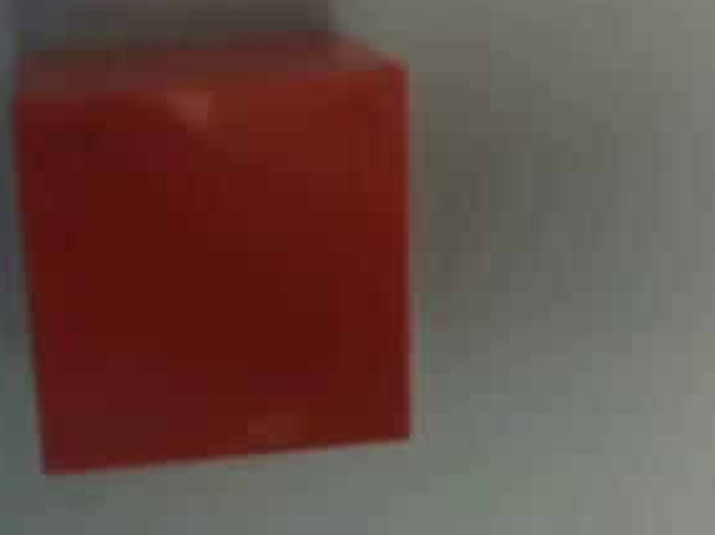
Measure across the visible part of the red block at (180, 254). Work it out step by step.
Physical span: about 4.1 cm
Endpoints: (26, 265), (407, 240)
Span in the image = sqrt((407 - 26)^2 + (265 - 240)^2) = 382 px
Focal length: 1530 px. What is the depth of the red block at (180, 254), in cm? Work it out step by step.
Depth = focal length * physical span / span in the image = 1530 * 4.1 / 382 = 16.4 cm
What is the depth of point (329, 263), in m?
0.164
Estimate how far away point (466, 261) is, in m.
0.201
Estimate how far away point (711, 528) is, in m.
0.212
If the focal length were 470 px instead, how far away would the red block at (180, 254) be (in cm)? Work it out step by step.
Depth = focal length * physical span / span in the image = 470 * 4.1 / 382 = 5.0 cm
